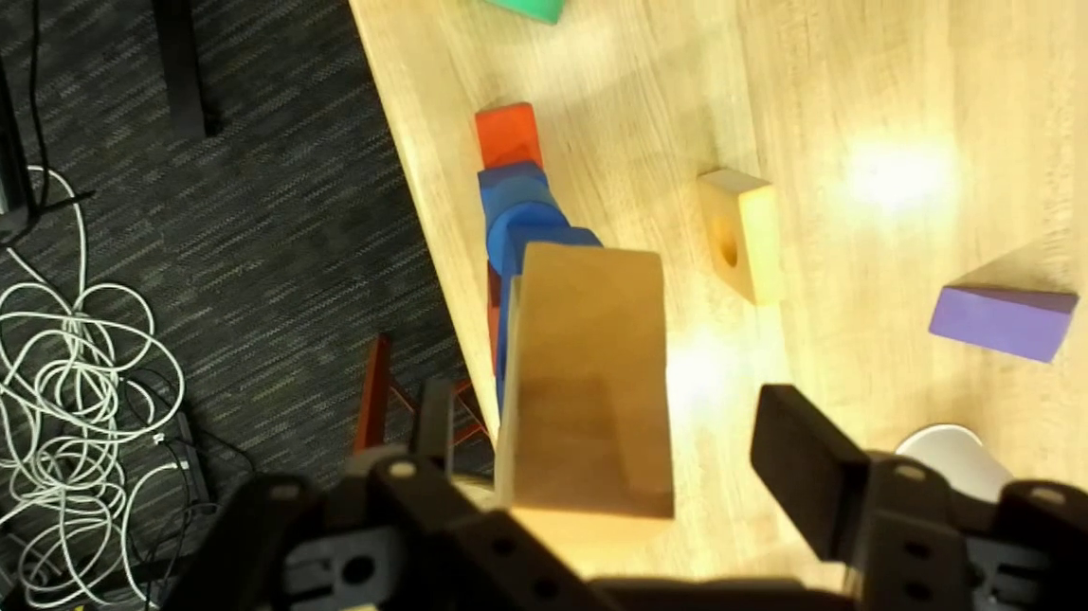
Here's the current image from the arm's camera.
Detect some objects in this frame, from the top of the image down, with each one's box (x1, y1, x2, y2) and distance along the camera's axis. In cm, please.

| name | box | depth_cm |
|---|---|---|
| red block | [475, 102, 544, 169] | 43.2 |
| blue block | [478, 161, 569, 270] | 33.1 |
| yellow wooden block | [699, 170, 783, 305] | 41.5 |
| blue block | [495, 225, 602, 414] | 27.6 |
| brown wooden block | [496, 243, 674, 561] | 16.4 |
| purple block | [929, 287, 1079, 363] | 48.8 |

